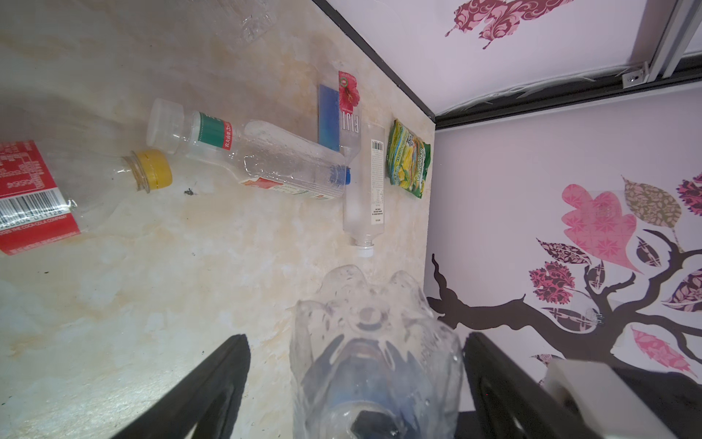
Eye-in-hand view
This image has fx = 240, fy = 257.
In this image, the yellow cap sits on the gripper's left.
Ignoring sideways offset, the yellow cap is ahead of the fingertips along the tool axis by 0.13 m.
